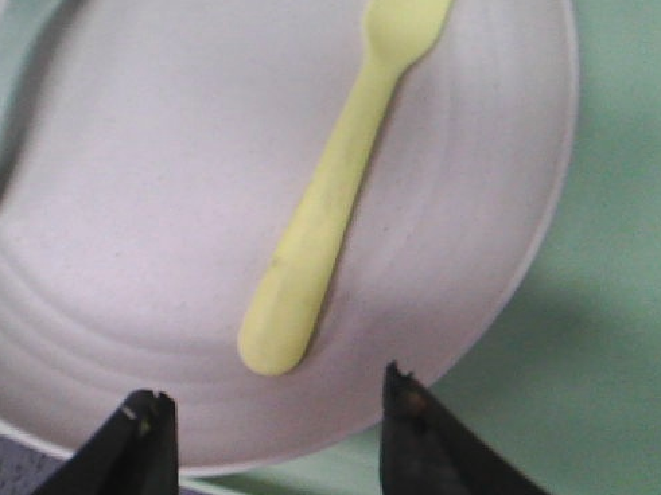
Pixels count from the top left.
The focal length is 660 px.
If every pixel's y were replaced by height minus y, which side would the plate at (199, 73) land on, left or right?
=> Left
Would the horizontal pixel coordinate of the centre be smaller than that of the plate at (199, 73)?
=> No
